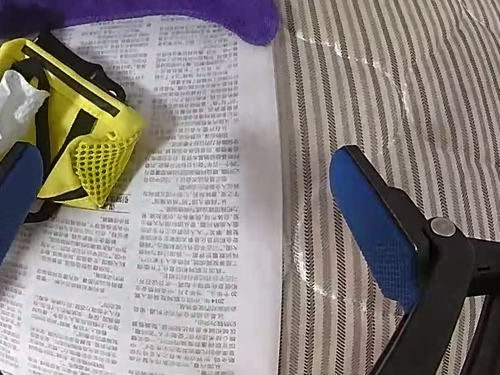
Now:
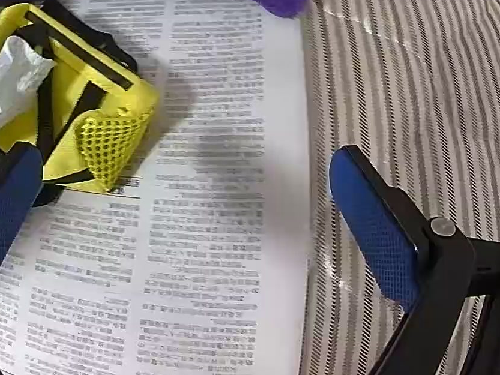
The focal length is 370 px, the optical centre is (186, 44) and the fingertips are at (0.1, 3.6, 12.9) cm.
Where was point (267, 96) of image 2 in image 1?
[242, 119]
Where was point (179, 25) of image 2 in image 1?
[162, 55]
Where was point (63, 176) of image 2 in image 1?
[59, 194]
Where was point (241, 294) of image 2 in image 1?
[222, 297]
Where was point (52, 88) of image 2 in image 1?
[48, 116]
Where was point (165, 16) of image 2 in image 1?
[150, 47]
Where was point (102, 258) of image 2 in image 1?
[97, 267]
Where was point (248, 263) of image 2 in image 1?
[227, 269]
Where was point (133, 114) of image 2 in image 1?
[120, 138]
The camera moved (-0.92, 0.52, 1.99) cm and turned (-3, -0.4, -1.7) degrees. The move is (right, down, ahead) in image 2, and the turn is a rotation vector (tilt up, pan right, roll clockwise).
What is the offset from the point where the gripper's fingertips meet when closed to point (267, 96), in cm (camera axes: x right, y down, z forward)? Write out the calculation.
Same point in image 1: (242, 119)
Lens distortion: small
Without the rotation = (242, 119) rotated by (3, 0.4, 1.7) degrees = (242, 101)
Disparity in x = 242 - 267 = -25 px
Pixels from centre = 242 - 186 = 56 px
Depth = (focal length * move right - pixels from centre * move ahead) / disparity = (370 * (-0.92) - 56 * 1.99) / (-25) = (-340.4 - 111.44) / (-25) = -451.84 / (-25) = 18.1 cm
Right of the camera = (x - centre x) * depth / focal length = (267 - 186) * 18.1 / 370 = 4.0 cm
Down from the camera = (y - centre y) * depth / focal length = (96 - 44) * 18.1 / 370 = 2.5 cm
From the fingertips = (right, down, depth) - fingertips = (4.0, 2.5, 18.1) - (0.1, 3.6, 12.9) = (3.9, -1.1, 5.2) cm
If I closed now, would that point be between the fingertips? no
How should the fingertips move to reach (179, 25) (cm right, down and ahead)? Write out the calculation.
Same point in image 1: (162, 55)
Lens distortion: small
Without the rotation = (162, 55) rotated by (3, 0.4, 1.7) degrees = (165, 35)
Disparity in x = 165 - 179 = -14 px
Pixels from centre = 165 - 186 = -21 px
Depth = (focal length * move right - pixels from centre * move ahead) / disparity = (370 * (-0.92) - (-21) * 1.99) / (-14) = (-340.4 - (-41.79)) / (-14) = -298.61 / (-14) = 21.3 cm
Right of the camera = (x - centre x) * depth / focal length = (179 - 186) * 21.3 / 370 = -0.4 cm
Down from the camera = (y - centre y) * depth / focal length = (25 - 44) * 21.3 / 370 = -1.1 cm
From the fingertips = (right, down, depth) - fingertips = (-0.4, -1.1, 21.3) - (0.1, 3.6, 12.9) = (-0.5, -4.7, 8.4) cm
If I closed now, would that point be between the fingertips? no
